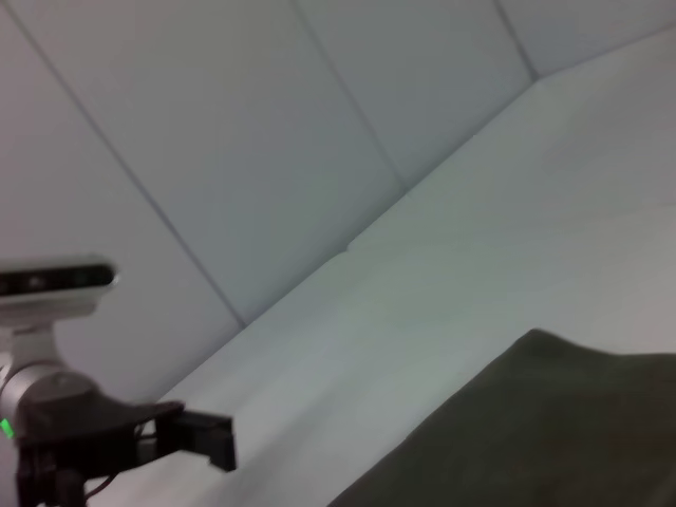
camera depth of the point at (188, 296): 94.8 cm
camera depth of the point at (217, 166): 97.6 cm
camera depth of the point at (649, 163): 64.7 cm
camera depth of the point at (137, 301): 91.4 cm
